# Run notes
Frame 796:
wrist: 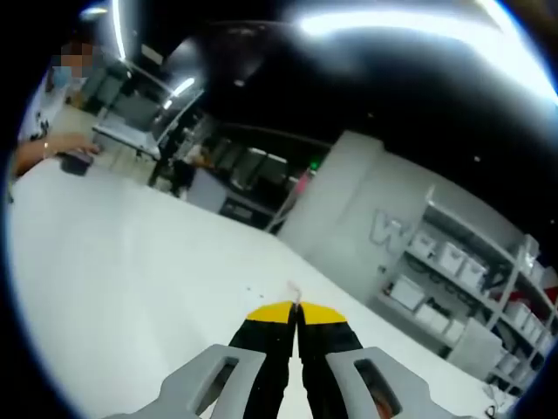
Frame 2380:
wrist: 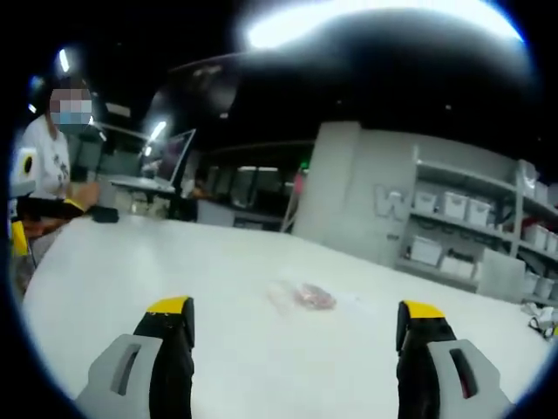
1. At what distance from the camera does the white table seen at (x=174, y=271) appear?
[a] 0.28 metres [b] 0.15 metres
a
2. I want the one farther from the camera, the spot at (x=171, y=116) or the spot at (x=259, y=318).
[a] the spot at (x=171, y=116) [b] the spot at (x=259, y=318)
a
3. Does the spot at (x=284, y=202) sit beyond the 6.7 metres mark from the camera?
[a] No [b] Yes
a
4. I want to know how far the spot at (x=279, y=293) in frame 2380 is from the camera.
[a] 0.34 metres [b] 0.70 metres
a
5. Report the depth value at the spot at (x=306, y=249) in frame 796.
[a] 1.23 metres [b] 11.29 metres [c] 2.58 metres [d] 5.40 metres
c
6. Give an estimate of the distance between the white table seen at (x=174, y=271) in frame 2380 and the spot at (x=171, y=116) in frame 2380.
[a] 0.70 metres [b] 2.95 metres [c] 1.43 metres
a
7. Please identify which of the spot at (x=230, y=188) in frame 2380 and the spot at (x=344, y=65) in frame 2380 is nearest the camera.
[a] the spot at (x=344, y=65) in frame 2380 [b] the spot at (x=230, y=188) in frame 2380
a
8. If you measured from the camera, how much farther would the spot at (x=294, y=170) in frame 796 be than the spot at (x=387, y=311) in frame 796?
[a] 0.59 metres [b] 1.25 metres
b
